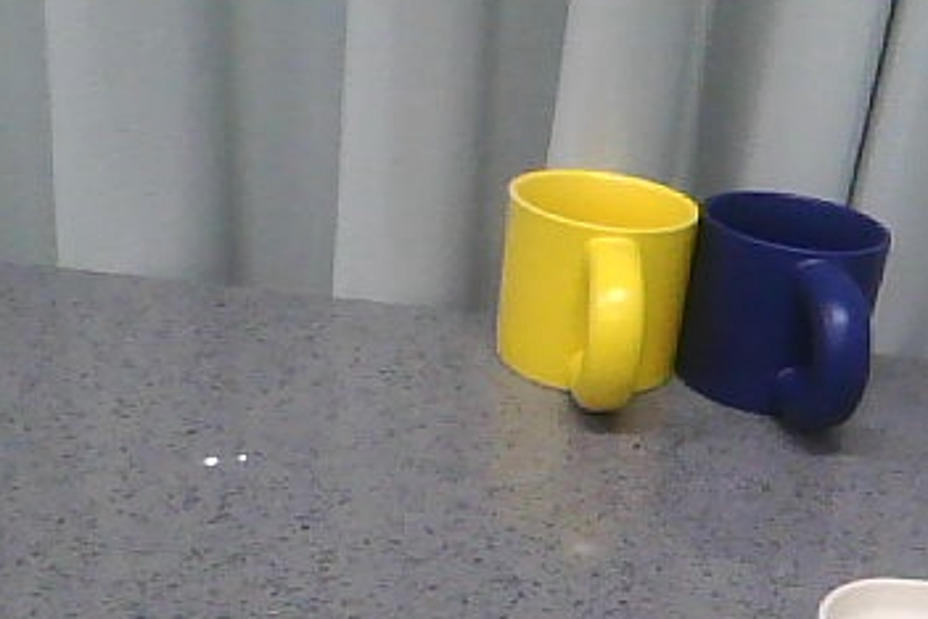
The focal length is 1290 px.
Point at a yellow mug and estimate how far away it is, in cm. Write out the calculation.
Pixel: (596, 239)
Opposite edges: (502, 278), (683, 301)
Apparent span = √((683 - 502)² + (301 - 278)²) = 182 px
True span ≈ 8.4 cm
Distance = focal length · true span / apparent span = 1290 · 8.4 / 182 = 59.5 cm
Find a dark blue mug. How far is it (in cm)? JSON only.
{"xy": [783, 279], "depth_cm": 56.8}
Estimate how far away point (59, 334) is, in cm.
58.2
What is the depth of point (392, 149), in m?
0.628
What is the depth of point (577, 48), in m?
0.609
